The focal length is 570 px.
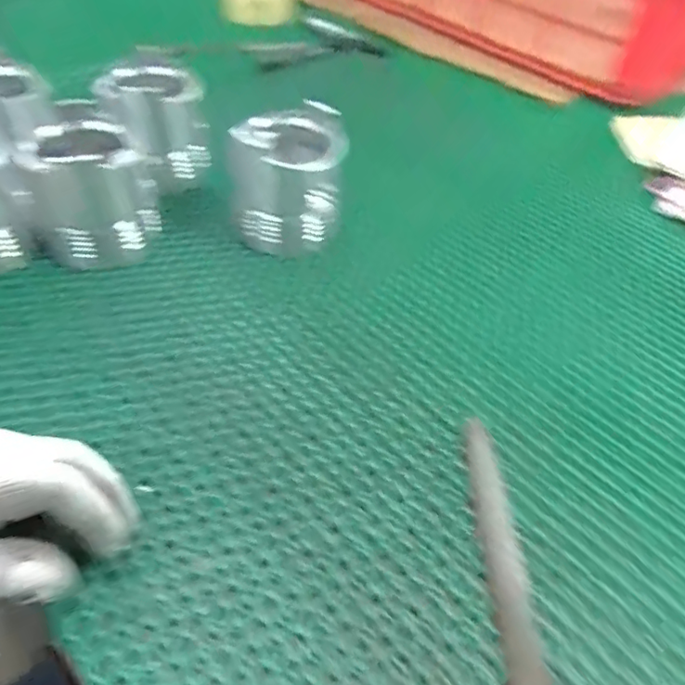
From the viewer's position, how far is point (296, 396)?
1.242ft

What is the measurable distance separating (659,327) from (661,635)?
0.25 metres

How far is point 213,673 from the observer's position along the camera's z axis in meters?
0.27

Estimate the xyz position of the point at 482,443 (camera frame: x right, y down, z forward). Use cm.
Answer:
(9.0, 6.5, 36.6)

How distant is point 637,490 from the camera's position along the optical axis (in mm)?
356

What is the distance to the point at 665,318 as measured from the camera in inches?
18.30

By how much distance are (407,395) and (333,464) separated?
0.239ft

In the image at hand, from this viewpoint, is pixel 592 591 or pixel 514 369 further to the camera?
pixel 514 369

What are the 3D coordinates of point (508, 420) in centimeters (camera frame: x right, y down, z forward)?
(11.2, 5.3, 38.3)

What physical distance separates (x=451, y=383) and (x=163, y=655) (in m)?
0.24

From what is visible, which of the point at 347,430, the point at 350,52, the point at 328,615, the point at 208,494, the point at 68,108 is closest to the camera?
the point at 328,615

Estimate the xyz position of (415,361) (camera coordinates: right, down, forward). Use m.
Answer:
(0.052, 0.014, 0.407)

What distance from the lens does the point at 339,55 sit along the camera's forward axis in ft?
2.55

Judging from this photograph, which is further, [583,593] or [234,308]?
[234,308]

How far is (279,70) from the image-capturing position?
72.3 cm

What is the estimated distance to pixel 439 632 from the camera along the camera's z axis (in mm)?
289

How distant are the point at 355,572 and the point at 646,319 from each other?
0.32 meters

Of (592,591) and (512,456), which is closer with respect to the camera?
(592,591)

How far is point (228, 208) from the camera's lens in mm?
487

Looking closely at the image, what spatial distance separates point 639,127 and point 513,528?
0.54m

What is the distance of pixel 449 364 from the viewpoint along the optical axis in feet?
1.35

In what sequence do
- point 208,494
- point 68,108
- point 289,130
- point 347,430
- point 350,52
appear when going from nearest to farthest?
1. point 208,494
2. point 347,430
3. point 68,108
4. point 289,130
5. point 350,52

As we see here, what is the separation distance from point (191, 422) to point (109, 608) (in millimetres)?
112
